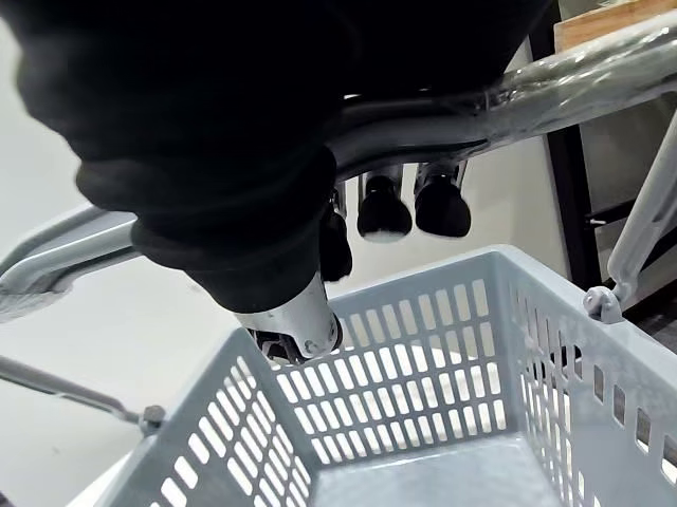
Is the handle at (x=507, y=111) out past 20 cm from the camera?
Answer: no
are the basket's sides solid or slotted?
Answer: slotted
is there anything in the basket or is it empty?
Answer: it looks empty
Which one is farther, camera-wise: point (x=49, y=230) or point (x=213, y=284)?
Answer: point (x=49, y=230)
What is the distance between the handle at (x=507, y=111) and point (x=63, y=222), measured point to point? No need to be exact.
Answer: 18 cm
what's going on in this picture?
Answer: a gripper with a black ribbed sleeve and dark-tipped fingers hangs over a grey plastic basket, with metal bars around it and a pale surface behind.
